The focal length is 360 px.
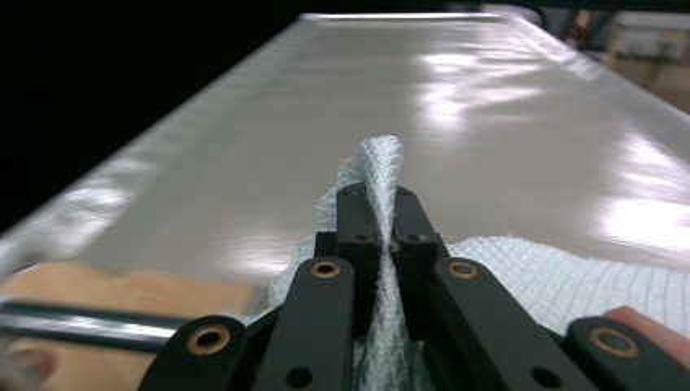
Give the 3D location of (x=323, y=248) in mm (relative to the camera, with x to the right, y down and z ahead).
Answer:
(-5, 13, 88)

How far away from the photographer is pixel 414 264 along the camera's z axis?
7.6 centimetres

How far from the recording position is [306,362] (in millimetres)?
49

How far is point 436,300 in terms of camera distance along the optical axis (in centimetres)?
6.7

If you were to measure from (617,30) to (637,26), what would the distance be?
52mm

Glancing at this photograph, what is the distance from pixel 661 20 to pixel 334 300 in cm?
160.1

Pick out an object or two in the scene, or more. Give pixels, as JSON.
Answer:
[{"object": "cloth", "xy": [378, 163]}]

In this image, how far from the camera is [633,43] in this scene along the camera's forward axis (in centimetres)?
121.0

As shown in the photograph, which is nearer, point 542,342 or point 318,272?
point 542,342

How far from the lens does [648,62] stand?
3.959ft

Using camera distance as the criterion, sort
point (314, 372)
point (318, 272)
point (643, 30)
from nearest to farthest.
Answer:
point (314, 372)
point (318, 272)
point (643, 30)

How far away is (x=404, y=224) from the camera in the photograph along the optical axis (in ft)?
0.273

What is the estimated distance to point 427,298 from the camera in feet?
0.244

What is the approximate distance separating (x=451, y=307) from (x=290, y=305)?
0.028m

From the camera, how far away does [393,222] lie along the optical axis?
0.087m

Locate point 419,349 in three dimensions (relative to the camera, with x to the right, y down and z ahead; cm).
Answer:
(1.6, 3.3, 7.5)

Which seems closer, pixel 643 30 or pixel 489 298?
pixel 489 298
